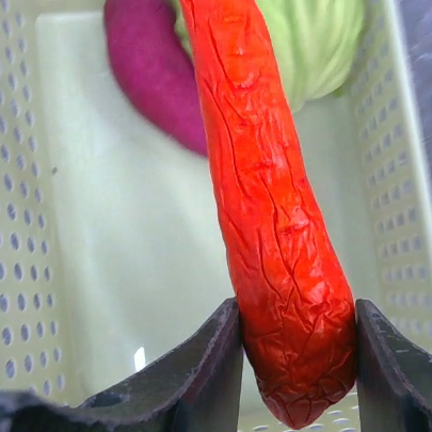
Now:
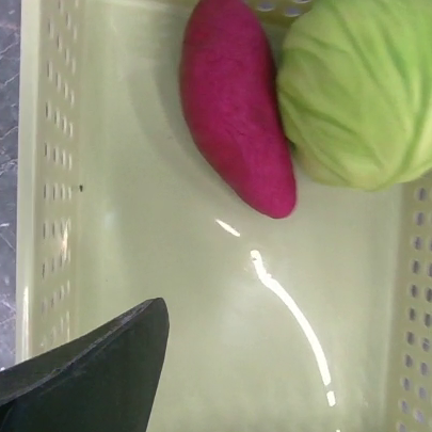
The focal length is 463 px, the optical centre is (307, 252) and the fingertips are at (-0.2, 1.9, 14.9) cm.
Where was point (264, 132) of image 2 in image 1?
[179, 78]
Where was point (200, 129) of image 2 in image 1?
[128, 88]
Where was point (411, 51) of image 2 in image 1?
out of view
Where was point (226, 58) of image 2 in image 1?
[131, 23]
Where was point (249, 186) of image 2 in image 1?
[179, 129]
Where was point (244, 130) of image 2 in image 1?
[160, 79]
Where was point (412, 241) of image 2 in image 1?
[364, 156]
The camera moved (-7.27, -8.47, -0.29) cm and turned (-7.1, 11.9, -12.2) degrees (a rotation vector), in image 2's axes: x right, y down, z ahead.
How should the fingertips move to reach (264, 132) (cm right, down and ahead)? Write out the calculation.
Same point in image 1: (179, 78)
Lens distortion: small
Corrected for the turn = (179, 78) rotated by (7.1, -11.9, 12.2) degrees = (110, -46)
Disparity in y = -46 - 132 = -178 px
Pixels from centre = -46 - 252 = -298 px
Depth = (focal length * move down - pixels from centre * move ahead) / disparity = (463 * (-8.47) - (-298) * (-0.29)) / (-178) = (-3921.61 - 86.42) / (-178) = -4008.03 / (-178) = 22.5 cm
Right of the camera = (x - centre x) * depth / focal length = (264 - 307) * 22.5 / 463 = -2.1 cm
Down from the camera = (y - centre y) * depth / focal length = (132 - 252) * 22.5 / 463 = -5.8 cm
From the fingertips = (right, down, depth) - fingertips = (-2.1, -5.8, 22.5) - (-0.2, 1.9, 14.9) = (-1.9, -7.7, 7.6) cm
Would closing now pinch that exact spot? no
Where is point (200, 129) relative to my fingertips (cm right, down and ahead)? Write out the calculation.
Same point in image 1: (128, 88)
Lens distortion: small
Corrected for the turn = (128, 88) rotated by (7.1, -11.9, 12.2) degrees = (45, -54)
Disparity in y = -54 - 129 = -183 px
Pixels from centre = -54 - 252 = -306 px
Depth = (focal length * move down - pixels from centre * move ahead) / disparity = (463 * (-8.47) - (-306) * (-0.29)) / (-183) = (-3921.61 - 88.74) / (-183) = -4010.35 / (-183) = 21.9 cm
Right of the camera = (x - centre x) * depth / focal length = (200 - 307) * 21.9 / 463 = -5.1 cm
Down from the camera = (y - centre y) * depth / focal length = (129 - 252) * 21.9 / 463 = -5.8 cm
From the fingertips = (right, down, depth) - fingertips = (-5.1, -5.8, 21.9) - (-0.2, 1.9, 14.9) = (-4.9, -7.7, 7.0) cm
Would closing now pinch that exact spot? no
